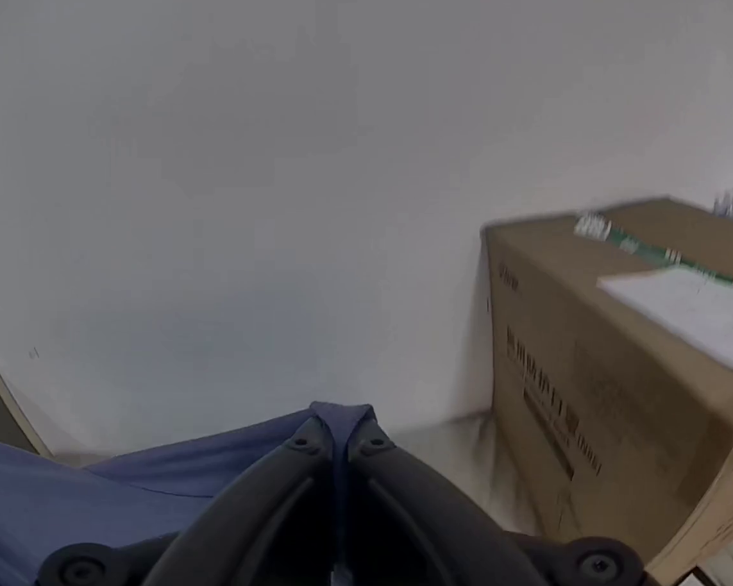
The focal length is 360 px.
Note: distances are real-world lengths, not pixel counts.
How much is the distance from the spot at (491, 270) to the spot at (290, 154)?

46.2 cm

What depth would a depth sensor at the camera report for the spot at (463, 0)?

53.1 cm

Depth to the spot at (313, 200), please.

67.0 cm

